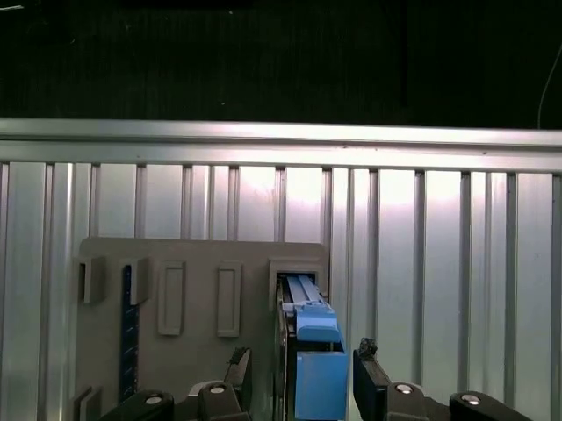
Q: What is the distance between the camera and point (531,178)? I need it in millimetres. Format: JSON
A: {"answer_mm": 296}
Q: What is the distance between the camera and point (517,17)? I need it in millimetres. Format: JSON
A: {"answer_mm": 1123}
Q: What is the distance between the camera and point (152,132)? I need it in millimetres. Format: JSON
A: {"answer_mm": 293}
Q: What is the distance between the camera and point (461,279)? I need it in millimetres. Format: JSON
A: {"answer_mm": 295}
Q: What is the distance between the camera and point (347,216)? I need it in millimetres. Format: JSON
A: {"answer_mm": 296}
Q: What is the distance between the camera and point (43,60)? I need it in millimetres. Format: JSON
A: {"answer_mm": 1107}
